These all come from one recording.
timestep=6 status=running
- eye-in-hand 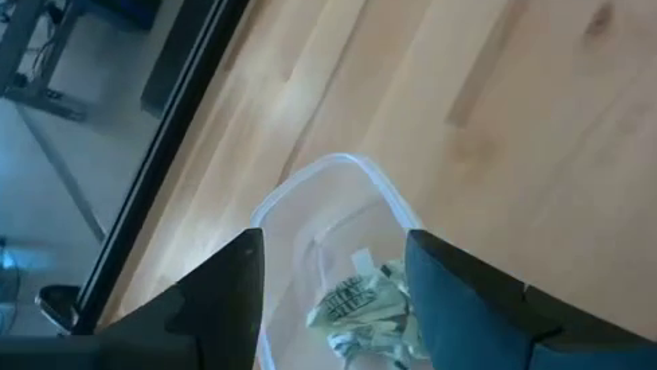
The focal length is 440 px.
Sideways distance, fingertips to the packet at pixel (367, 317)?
right 1.0 inches
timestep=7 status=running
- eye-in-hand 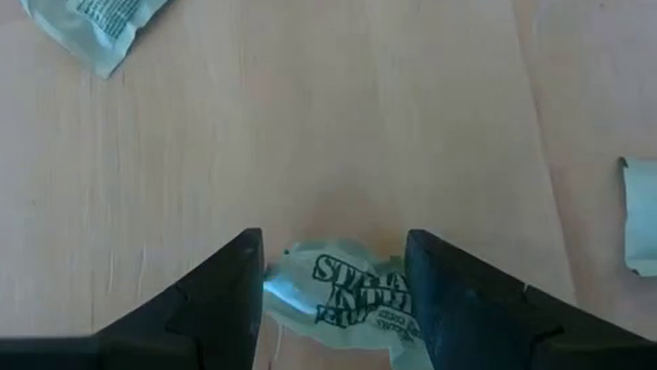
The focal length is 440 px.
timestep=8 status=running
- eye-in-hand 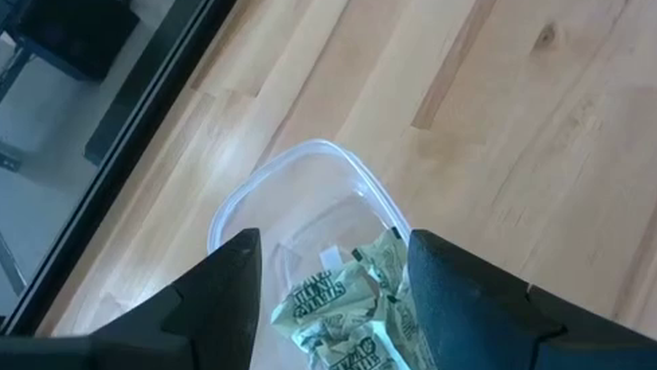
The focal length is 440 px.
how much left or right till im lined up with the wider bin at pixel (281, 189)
left 0.8 inches
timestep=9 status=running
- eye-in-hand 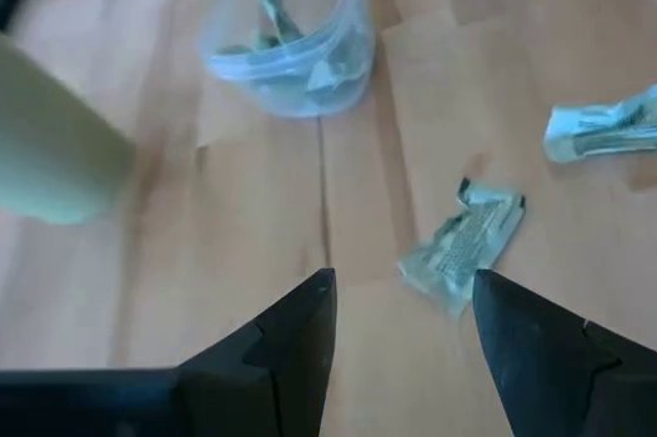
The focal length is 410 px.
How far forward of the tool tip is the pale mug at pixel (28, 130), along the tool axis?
4.7 inches
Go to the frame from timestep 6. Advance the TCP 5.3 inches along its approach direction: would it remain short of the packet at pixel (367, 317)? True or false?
false
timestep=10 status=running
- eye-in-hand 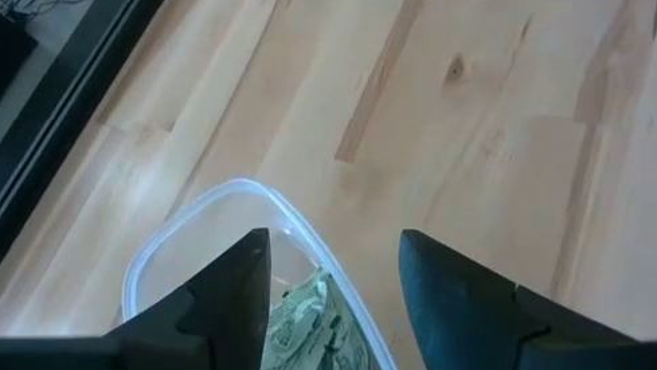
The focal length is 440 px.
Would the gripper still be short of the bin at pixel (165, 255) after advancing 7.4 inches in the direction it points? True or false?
false
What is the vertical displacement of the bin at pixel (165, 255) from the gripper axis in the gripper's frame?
down 3.2 inches
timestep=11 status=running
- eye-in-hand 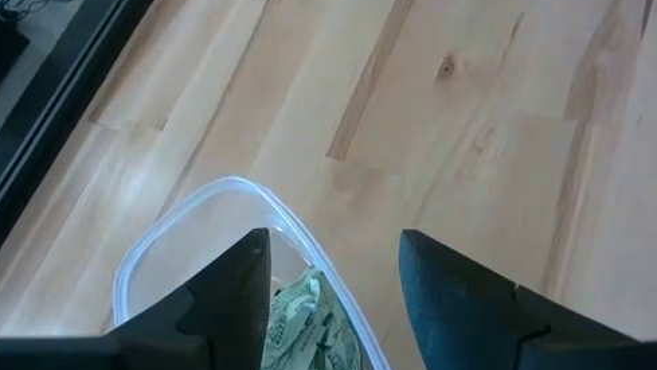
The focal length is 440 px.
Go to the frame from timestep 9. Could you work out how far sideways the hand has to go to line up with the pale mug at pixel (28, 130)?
left 7.6 inches
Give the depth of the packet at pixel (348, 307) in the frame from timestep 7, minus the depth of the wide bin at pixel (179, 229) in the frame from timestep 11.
-6.3 inches
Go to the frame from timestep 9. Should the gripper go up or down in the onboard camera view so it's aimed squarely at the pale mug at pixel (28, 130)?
up
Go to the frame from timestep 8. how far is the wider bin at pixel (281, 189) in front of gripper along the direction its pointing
6.3 inches
